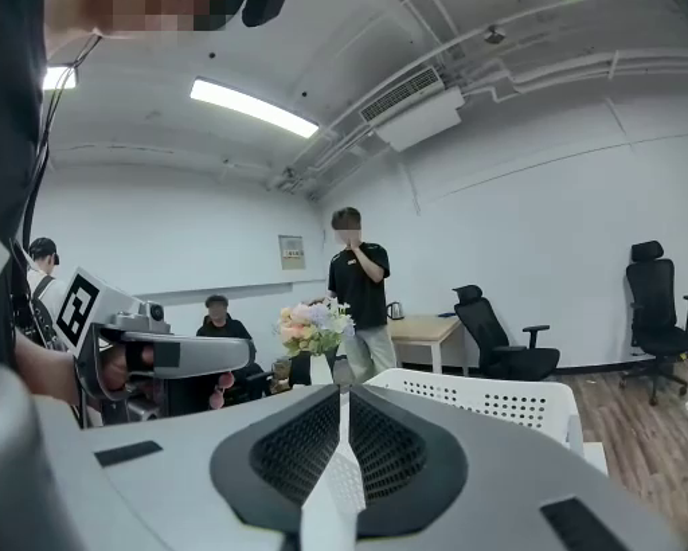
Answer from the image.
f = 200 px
Operator: Could you estimate how far the spot at pixel [387, 385] is from the camera in metres?
Robot: 0.41
Operator: Which has the larger distance to the camera, the spot at pixel [184, 229] or the spot at pixel [293, 370]?
Robot: spot at pixel [184, 229]
Operator: Distance between the spot at pixel [383, 321] and the spot at pixel [441, 161] please
Use metres.
Robot: 2.13
